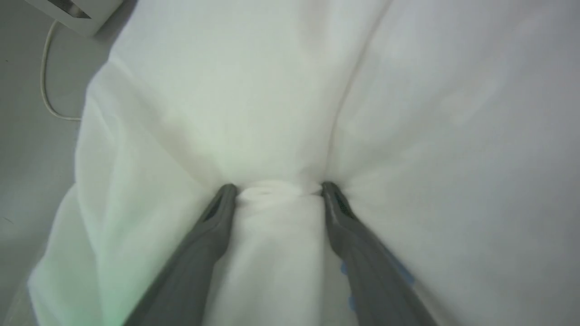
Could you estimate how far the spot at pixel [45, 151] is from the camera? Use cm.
49.7 cm

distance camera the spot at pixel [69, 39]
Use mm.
518 mm

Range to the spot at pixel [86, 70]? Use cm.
51.4 cm

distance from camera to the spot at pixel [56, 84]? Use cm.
51.0 cm

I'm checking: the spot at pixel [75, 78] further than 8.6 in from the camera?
yes

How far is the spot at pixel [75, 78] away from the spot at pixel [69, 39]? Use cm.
10.8 cm

